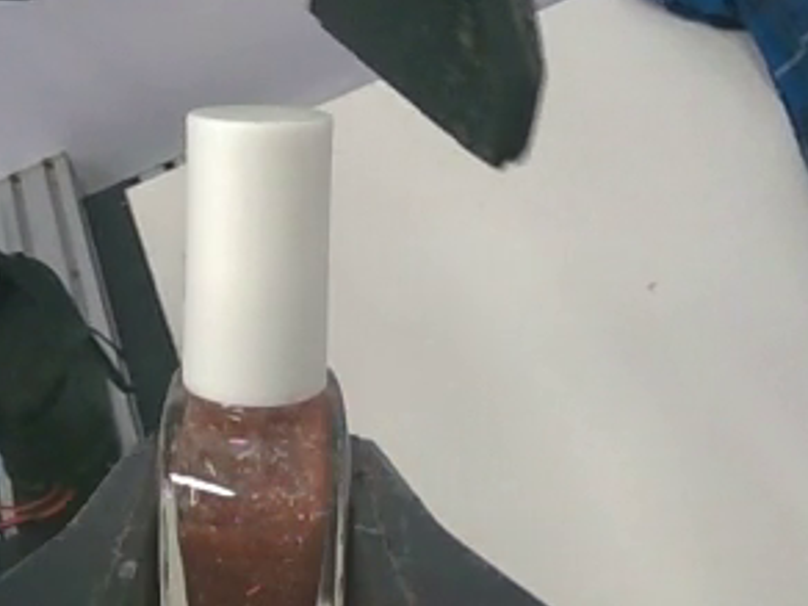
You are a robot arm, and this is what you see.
### Which side, left or right, should the arm veer to deliberately nudge the small polish bottle at <255, 455>?
Options: right | left
left

### A scanner reads this picture one horizontal line at a time, beginning with the top line. Which of the white cap at <255, 159> or the small polish bottle at <255, 455> does it reach first?
Options: the white cap | the small polish bottle
the white cap

### Plotting raw top-origin pixel (x, y) centers on a standard y-up chart, which point sits nearer the chart's bottom, the white cap at <255, 159> or the small polish bottle at <255, 455>?
Options: the small polish bottle | the white cap
the white cap

